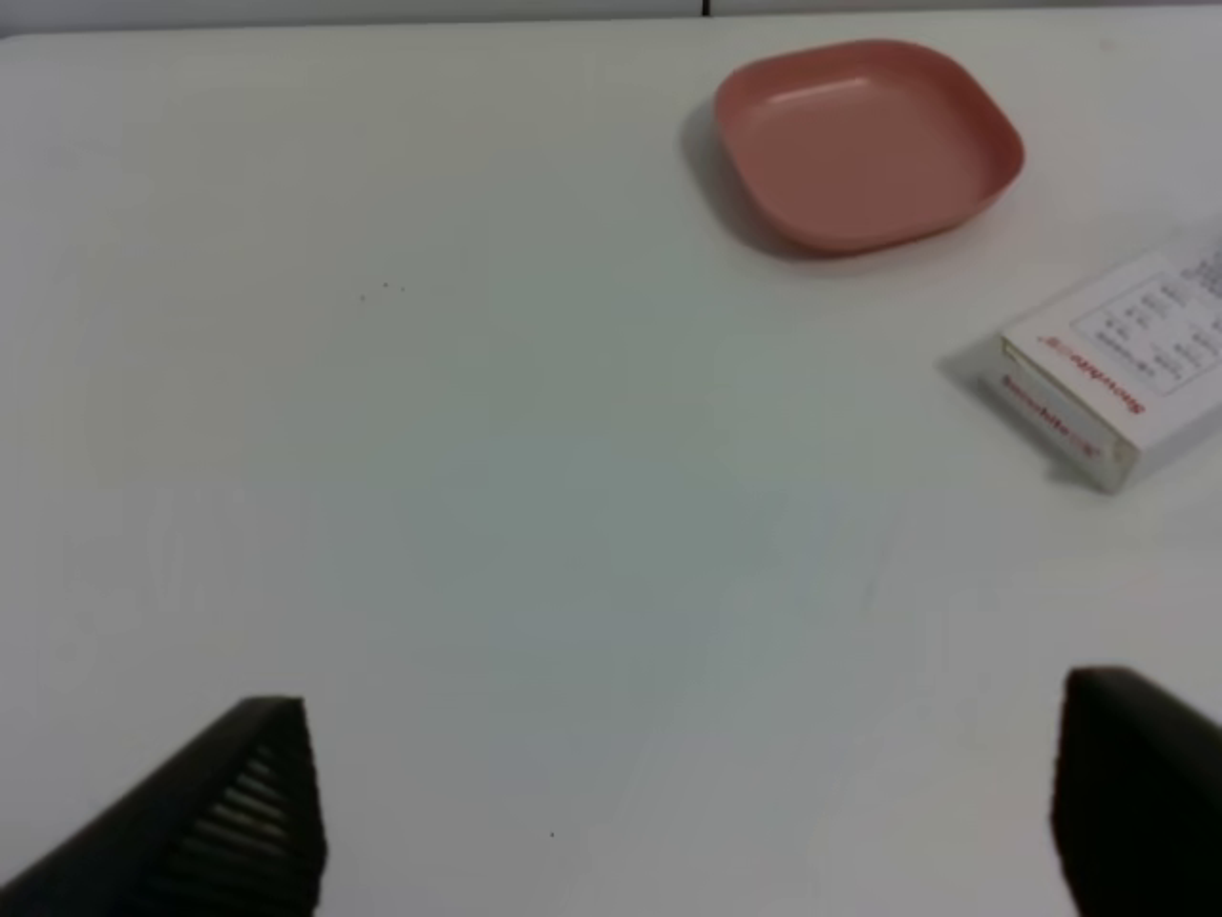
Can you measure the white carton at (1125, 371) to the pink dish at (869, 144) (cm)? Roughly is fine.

19 centimeters.

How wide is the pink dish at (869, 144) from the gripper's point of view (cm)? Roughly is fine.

13 centimeters.

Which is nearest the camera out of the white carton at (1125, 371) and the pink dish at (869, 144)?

The white carton.

